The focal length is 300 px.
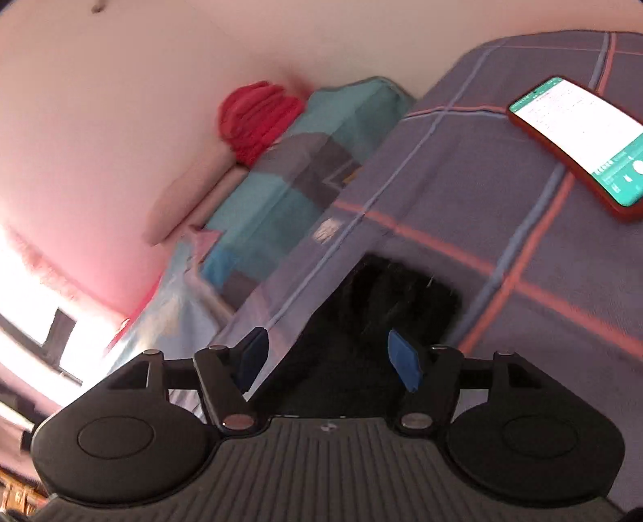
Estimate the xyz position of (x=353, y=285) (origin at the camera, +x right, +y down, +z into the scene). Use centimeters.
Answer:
(2.3, 1.7, 21.2)

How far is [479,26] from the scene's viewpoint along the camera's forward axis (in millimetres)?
351

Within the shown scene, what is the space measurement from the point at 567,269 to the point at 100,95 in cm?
146.3

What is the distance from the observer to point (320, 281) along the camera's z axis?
0.848ft

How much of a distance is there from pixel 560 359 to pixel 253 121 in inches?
42.42

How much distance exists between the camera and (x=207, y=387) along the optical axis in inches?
2.68

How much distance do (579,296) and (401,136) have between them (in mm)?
259

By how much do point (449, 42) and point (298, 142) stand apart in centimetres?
45.5

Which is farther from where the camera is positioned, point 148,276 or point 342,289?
point 148,276

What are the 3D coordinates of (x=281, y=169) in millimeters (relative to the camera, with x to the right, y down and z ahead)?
(-99, -227, 717)

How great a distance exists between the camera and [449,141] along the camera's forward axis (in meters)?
0.24

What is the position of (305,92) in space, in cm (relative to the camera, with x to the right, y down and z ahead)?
(-6.1, -64.3, 101.9)

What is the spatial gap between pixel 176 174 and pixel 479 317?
1.24m

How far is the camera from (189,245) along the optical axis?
0.93 meters

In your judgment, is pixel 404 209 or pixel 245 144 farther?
pixel 245 144

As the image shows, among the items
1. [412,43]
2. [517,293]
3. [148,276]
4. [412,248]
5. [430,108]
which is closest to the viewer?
[517,293]

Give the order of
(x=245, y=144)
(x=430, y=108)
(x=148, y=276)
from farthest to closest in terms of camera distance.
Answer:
(x=148, y=276) → (x=245, y=144) → (x=430, y=108)

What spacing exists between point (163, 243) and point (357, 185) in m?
0.93

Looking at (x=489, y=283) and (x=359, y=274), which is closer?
(x=489, y=283)

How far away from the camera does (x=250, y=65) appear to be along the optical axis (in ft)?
3.26

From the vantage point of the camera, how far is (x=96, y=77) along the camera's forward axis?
2.677 ft

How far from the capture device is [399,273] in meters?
0.19

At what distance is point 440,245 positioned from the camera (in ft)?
0.62
